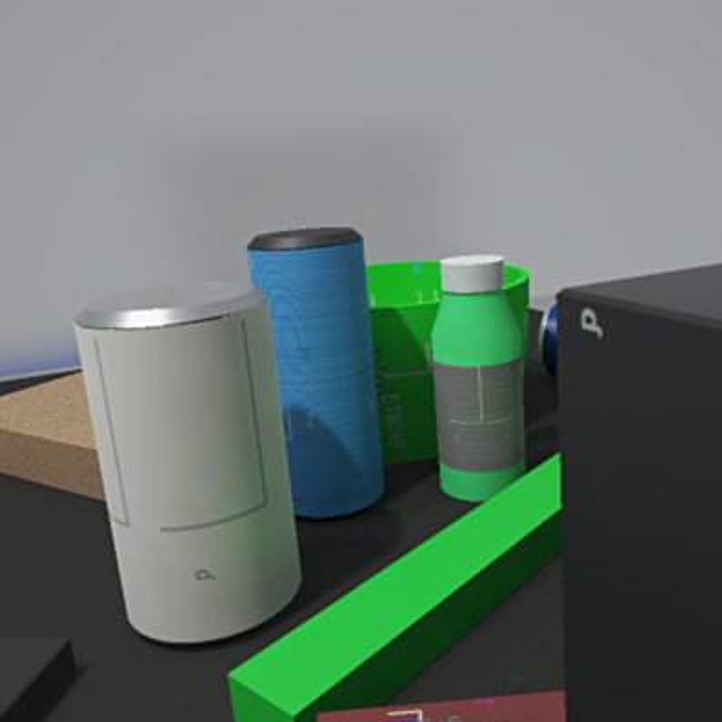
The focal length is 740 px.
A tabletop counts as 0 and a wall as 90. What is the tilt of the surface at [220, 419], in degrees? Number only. 90
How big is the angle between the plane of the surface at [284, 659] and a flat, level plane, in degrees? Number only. 0
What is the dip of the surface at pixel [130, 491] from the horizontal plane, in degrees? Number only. 90
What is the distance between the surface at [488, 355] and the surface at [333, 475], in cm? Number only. 9.0
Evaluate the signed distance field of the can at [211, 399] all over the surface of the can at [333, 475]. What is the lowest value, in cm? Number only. 3.1
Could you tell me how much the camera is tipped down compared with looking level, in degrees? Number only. 15
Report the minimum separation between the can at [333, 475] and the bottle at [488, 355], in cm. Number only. 2.9
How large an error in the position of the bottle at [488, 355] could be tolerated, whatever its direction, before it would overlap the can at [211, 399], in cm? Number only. 9.2
